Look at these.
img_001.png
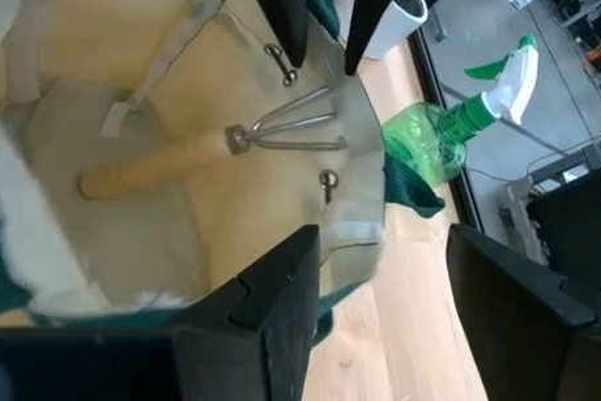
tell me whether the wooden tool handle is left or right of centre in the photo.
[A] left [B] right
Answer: [A]
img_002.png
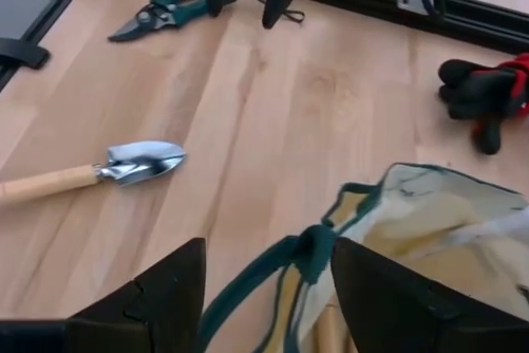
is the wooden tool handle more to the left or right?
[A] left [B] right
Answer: [A]
